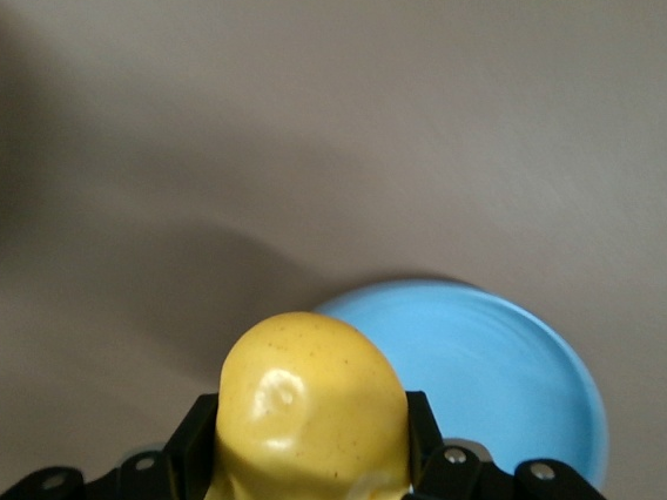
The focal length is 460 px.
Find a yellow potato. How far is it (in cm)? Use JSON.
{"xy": [311, 416], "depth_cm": 12.2}
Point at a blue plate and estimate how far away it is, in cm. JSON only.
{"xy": [505, 383], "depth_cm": 26.6}
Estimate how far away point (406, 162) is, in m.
0.253
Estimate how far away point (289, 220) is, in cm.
26.3
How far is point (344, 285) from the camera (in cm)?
26.8
